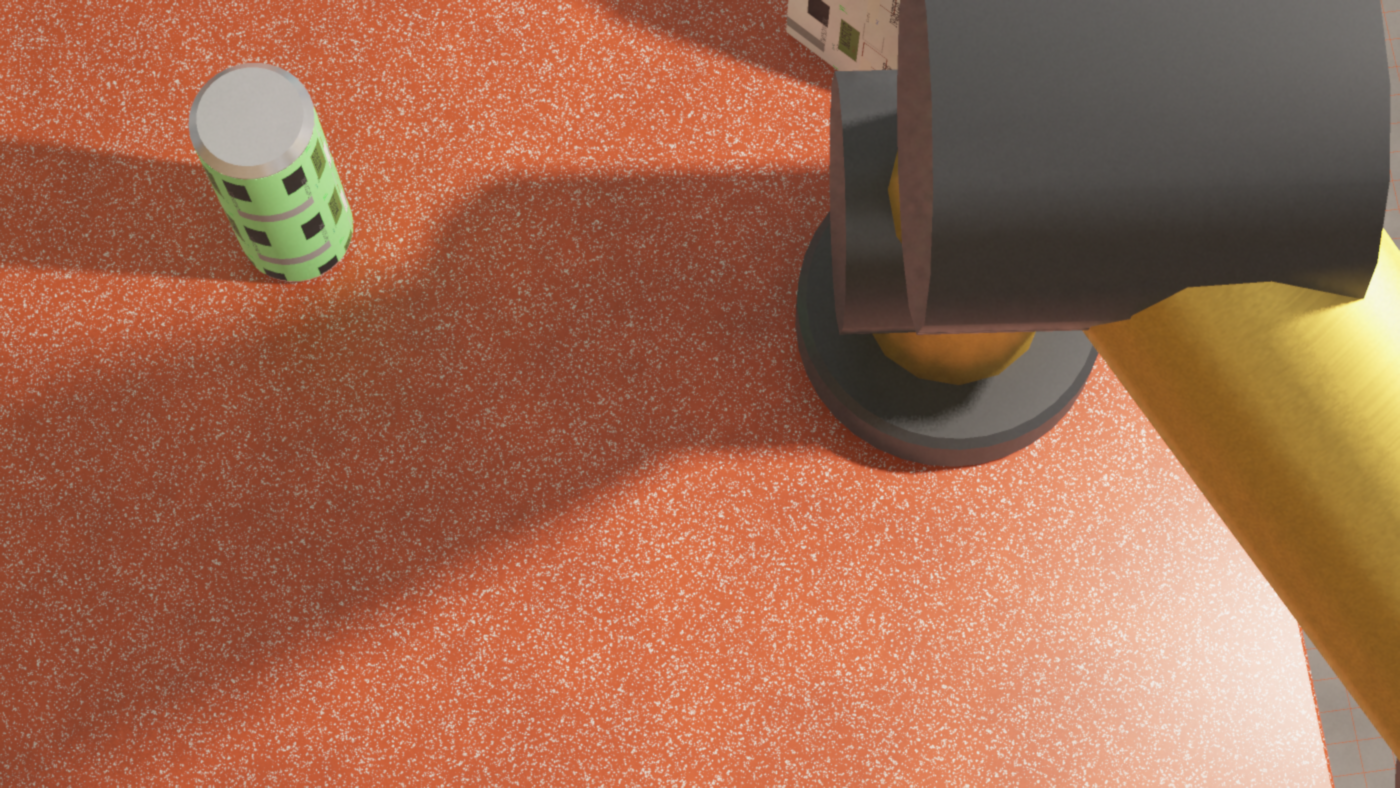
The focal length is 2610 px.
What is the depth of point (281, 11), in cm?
125.6
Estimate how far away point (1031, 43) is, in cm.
65.8
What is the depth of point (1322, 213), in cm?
66.2
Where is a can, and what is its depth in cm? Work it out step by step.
Pixel: (272, 170)
Endpoints: (216, 192), (329, 151)
Size in pixels = √((329 - 216)² + (192 - 151)²) = 120 px
Real size ≈ 5.1 cm
Distance from the camera = focal length · real size / size in pixels = 2610 · 5.1 / 120 = 110.9 cm
